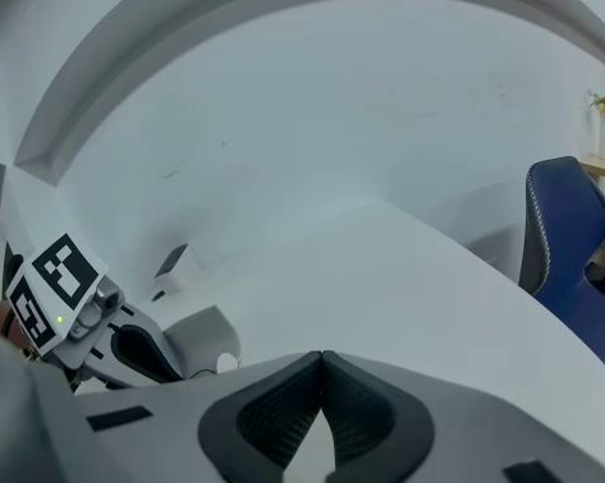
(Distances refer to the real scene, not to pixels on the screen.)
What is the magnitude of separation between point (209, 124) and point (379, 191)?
0.475m

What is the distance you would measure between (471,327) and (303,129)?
49.8cm

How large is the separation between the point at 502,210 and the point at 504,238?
135 mm

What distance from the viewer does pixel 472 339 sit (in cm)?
10.6

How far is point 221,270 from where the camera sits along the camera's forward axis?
484mm

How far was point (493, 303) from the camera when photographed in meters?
0.120

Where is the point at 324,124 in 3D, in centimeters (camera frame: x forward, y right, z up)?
(44.2, 4.8, 28.8)

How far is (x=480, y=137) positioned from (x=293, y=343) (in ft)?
2.405

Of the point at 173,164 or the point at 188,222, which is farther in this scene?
the point at 188,222

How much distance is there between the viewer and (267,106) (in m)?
0.428

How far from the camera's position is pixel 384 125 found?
17.12 inches

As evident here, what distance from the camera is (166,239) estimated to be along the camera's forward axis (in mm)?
555

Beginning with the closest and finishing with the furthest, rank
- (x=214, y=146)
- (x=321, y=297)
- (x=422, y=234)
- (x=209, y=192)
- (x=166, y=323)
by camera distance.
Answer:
(x=321, y=297) → (x=422, y=234) → (x=166, y=323) → (x=214, y=146) → (x=209, y=192)

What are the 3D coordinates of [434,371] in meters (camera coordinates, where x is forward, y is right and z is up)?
(0.101, 0.094, -0.093)

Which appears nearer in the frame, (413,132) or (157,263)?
(413,132)

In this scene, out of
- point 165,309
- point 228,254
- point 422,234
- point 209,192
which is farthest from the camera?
point 228,254

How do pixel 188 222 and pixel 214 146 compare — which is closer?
pixel 214 146

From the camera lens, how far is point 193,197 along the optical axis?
51.0 centimetres

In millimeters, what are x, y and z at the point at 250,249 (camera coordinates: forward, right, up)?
(536, -146, -22)

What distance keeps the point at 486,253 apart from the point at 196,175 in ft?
3.354

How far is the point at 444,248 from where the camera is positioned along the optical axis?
220 mm

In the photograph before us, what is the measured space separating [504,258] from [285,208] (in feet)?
2.984

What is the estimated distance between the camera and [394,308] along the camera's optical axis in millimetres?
172
